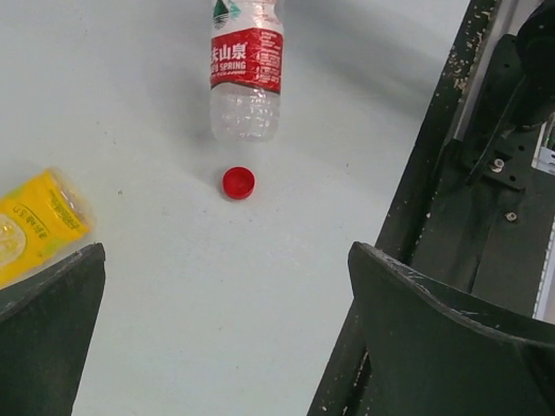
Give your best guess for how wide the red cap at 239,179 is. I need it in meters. Something like 0.032 m.
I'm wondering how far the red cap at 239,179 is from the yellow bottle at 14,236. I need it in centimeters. Best guess: 20.8 cm.
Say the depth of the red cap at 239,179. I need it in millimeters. I'd estimate 417 mm.
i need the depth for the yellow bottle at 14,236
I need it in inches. I'd estimate 13.1 in.
